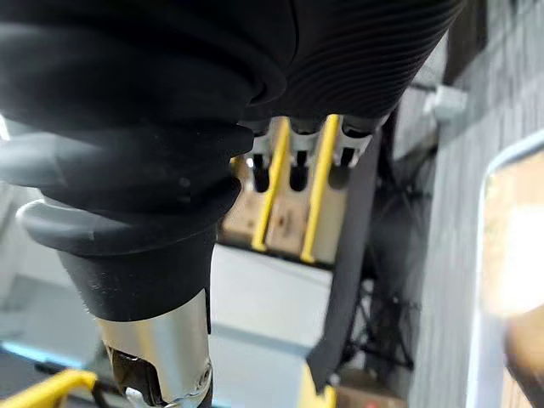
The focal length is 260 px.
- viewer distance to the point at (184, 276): 3.1 inches
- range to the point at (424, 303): 47.1 inches
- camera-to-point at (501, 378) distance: 10.4 inches
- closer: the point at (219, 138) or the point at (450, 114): the point at (219, 138)
